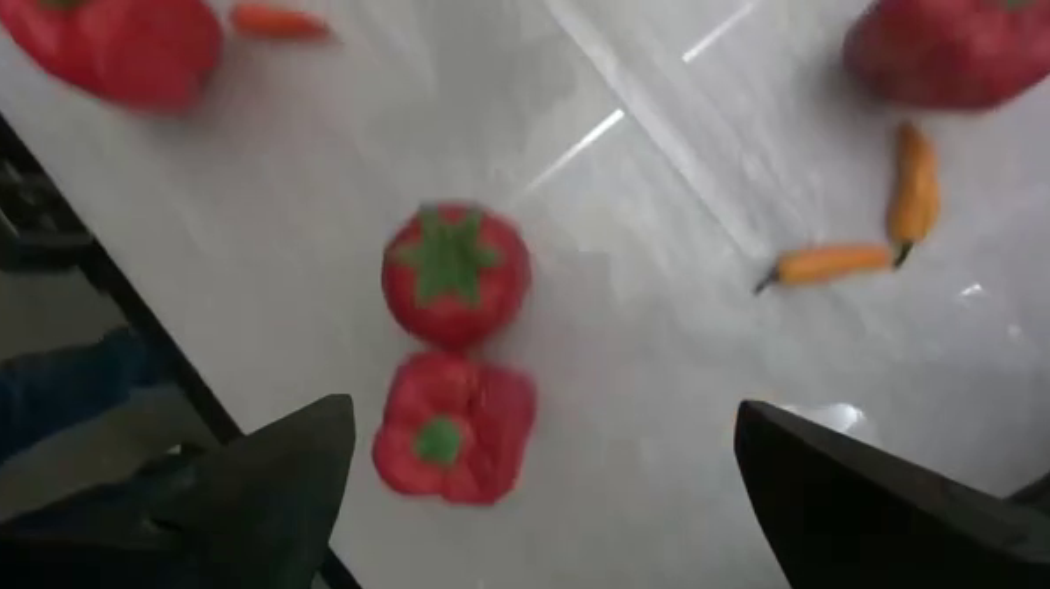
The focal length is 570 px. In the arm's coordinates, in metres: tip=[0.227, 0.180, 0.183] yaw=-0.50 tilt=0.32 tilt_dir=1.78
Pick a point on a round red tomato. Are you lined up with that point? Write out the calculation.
Round red tomato: at (454, 271)
Where the gripper would land: (594, 311)
Error right in the picture ≈ -0.055 m
Error up in the picture ≈ 0.022 m
Picture right, in the arm's axes = (cos(yaw), sin(yaw)) = (cos(-0.50), sin(-0.50)) = (0.878, -0.479)
Picture up, in the arm's axes = (-sin(yaw), cos(yaw)) = (0.479, 0.878)
Move = error right × picture right + error up × picture up = -0.055 × (0.878, -0.479) + 0.022 × (0.479, 0.878) = (-0.038, 0.046) m
Target = tip + move = (0.227, 0.180) + (-0.038, 0.046) = (0.189, 0.226) m
Length of the move = √((-0.038)² + 0.046²) = 0.060 m
Lined up (within 0.02 m)? 0.060 ≥ 0.02, so no
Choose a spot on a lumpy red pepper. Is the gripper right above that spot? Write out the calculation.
Lumpy red pepper: at (454, 428)
Where the gripper would land: (594, 311)
Error right in the picture ≈ -0.053 m
Error up in the picture ≈ -0.041 m
Picture right, in the arm's axes = (cos(yaw), sin(yaw)) = (cos(-0.50), sin(-0.50)) = (0.878, -0.479)
Picture up, in the arm's axes = (-sin(yaw), cos(yaw)) = (0.479, 0.878)
Move = error right × picture right + error up × picture up = -0.053 × (0.878, -0.479) + (-0.041) × (0.479, 0.878) = (-0.066, -0.011) m
Target = tip + move = (0.227, 0.180) + (-0.066, -0.011) = (0.161, 0.169) m
Length of the move = √((-0.066)² + (-0.011)²) = 0.067 m
Lined up (within 0.02 m)? 0.067 ≥ 0.02, so no
